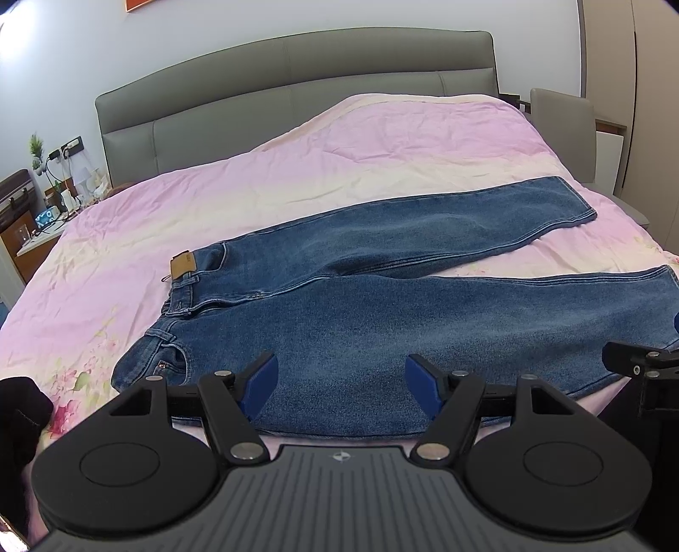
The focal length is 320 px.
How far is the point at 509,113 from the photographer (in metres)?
0.982

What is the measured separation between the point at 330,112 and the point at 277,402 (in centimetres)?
113.9

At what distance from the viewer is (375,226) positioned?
1.923ft

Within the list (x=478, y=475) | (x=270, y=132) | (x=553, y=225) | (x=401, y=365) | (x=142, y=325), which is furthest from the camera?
(x=270, y=132)

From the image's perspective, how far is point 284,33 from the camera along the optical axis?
44.22 inches

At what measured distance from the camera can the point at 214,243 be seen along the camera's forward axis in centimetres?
60.3

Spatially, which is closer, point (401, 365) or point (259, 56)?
point (401, 365)

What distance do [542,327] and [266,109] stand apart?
1.275 meters

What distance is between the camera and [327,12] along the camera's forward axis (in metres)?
1.080

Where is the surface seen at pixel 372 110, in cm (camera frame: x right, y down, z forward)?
(11.5, -61.9, 103.5)

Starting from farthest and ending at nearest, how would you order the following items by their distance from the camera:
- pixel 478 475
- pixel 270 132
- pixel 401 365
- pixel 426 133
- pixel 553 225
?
pixel 270 132 > pixel 426 133 > pixel 553 225 > pixel 401 365 > pixel 478 475

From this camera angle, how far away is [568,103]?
3.215ft

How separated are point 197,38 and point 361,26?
778mm

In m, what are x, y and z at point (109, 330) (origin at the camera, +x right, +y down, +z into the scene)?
(-0.383, 0.080, 0.424)

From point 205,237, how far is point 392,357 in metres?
0.482

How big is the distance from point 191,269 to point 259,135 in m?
0.901

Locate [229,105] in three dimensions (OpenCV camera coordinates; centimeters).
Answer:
(-47.3, -75.1, 115.7)

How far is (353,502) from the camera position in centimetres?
4.8

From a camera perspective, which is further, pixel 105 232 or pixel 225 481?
pixel 105 232

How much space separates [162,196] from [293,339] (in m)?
0.733

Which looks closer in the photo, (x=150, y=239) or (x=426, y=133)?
(x=150, y=239)

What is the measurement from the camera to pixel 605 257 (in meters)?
0.451

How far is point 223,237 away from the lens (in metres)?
0.620
